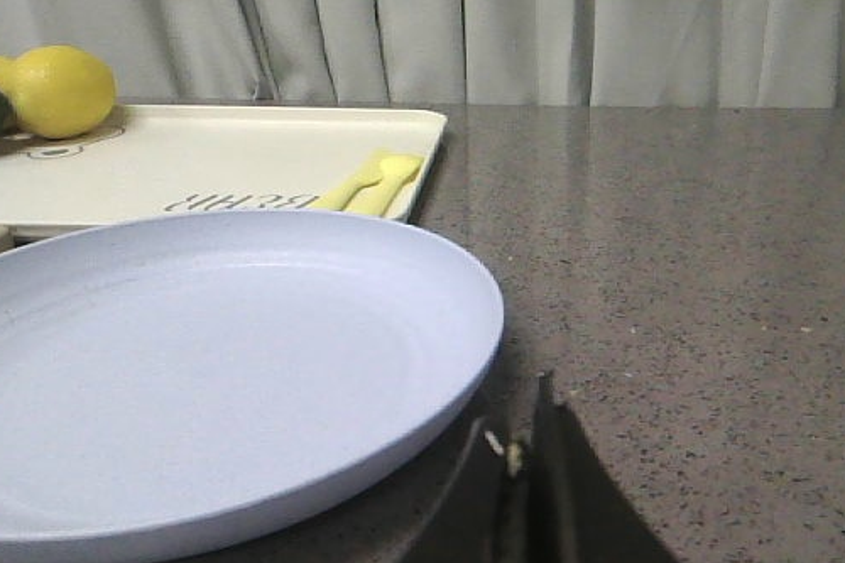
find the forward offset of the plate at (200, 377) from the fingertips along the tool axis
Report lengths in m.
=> ~0.177 m
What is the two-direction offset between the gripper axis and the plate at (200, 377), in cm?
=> 12.1 cm to the left and 8.4 cm down
